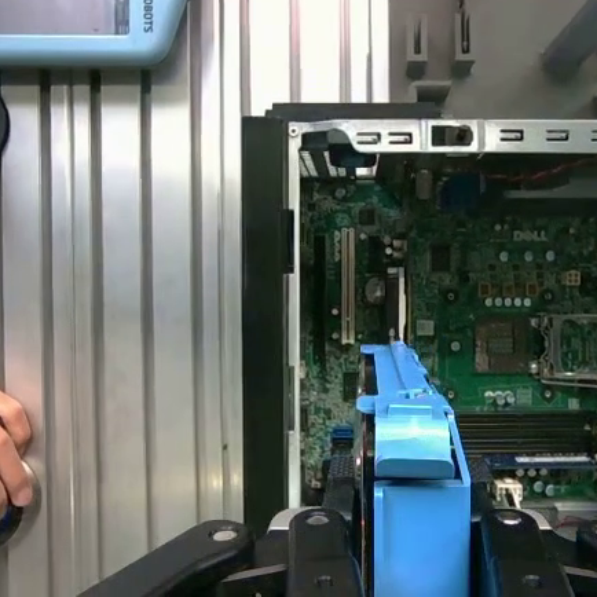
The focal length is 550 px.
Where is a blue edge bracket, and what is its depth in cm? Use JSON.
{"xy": [421, 472], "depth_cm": 11.9}
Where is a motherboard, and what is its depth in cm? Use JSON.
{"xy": [501, 297], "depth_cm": 41.4}
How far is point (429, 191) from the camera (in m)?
0.391
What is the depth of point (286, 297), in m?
0.262
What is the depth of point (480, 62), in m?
0.427
